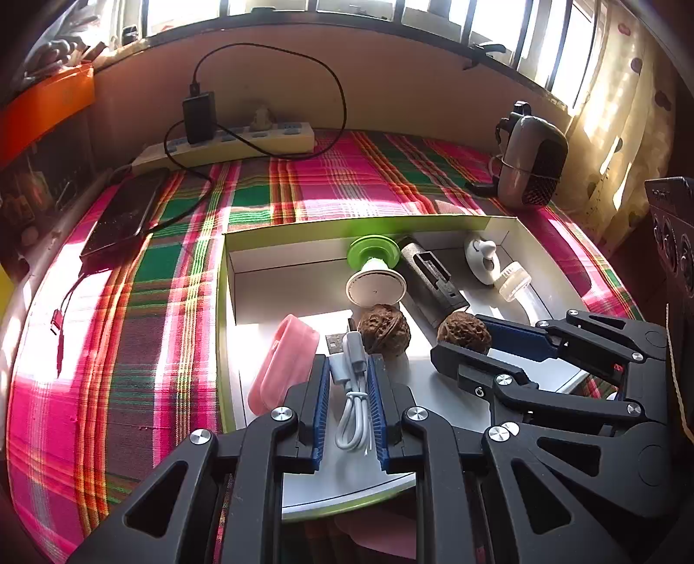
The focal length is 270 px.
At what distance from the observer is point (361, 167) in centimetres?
29.7

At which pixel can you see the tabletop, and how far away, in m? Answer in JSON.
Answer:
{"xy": [347, 182], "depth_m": 0.269}

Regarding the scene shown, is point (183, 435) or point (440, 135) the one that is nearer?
point (183, 435)

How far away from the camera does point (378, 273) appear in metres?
0.141

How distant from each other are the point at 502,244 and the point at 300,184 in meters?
0.210

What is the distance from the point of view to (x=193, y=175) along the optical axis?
26.2 centimetres

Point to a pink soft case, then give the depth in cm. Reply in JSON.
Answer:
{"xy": [281, 360], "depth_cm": 11.1}

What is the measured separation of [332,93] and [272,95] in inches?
3.90

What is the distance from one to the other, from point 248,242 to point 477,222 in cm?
17.5

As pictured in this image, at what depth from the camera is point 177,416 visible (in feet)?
0.355

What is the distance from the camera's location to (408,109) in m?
0.395

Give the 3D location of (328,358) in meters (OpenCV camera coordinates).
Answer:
(-0.008, 0.029, 0.119)

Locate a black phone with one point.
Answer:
[121,217]

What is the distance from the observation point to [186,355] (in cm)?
13.0

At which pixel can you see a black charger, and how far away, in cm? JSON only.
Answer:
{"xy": [199, 119], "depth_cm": 24.9}

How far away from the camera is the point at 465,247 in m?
0.188

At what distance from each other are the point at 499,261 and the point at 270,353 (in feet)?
0.676

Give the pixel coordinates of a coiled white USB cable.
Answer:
(351,391)

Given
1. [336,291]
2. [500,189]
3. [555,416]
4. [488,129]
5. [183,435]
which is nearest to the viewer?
[555,416]

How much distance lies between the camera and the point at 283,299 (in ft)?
0.526

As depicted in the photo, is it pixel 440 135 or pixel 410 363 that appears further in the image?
pixel 440 135

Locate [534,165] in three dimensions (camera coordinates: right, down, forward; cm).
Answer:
(22.2, -15.3, 23.2)
